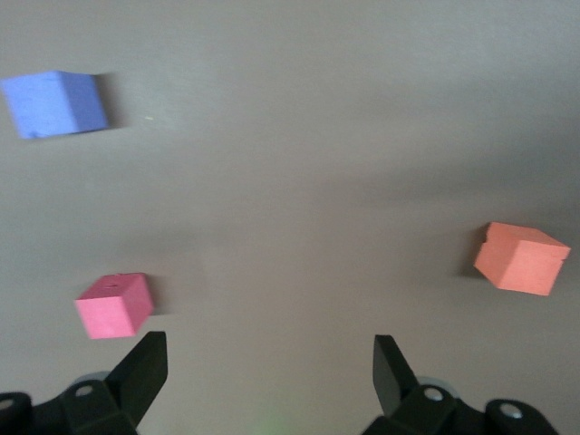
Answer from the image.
Query: If I'm facing the camera, should I look to my right or left of the purple-blue cube at pixel (51, 103) to find the orange block at pixel (520, 258)?
Result: left
Query: If the picture were gradually cropped from its left side, which of the purple-blue cube at pixel (51, 103) or the orange block at pixel (520, 258) would survive longer?
Result: the orange block
